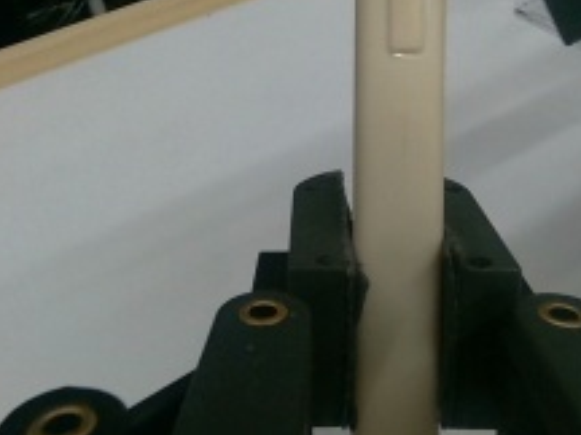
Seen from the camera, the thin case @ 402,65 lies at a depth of 3.0 inches.
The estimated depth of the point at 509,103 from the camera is 11.5 inches.
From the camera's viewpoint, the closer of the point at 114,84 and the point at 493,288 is the point at 493,288.
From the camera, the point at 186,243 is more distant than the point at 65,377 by 1.4 inches.
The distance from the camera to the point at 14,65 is 15.6 inches.
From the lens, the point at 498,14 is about 13.7 inches away.
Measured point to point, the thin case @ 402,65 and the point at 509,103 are 9.4 inches apart.
